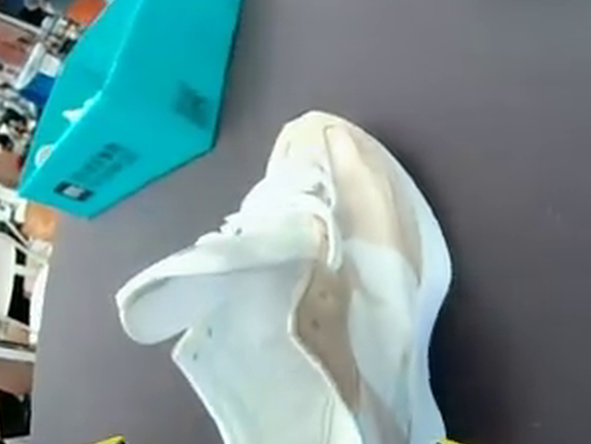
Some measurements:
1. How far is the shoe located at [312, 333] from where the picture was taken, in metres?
0.157 metres
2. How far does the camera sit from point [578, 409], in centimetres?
16.1 centimetres
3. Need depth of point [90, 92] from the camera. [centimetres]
71.6 centimetres
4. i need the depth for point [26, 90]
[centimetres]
398.8 centimetres
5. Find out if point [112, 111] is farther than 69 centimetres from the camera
No
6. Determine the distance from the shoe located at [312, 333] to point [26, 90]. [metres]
5.204 metres
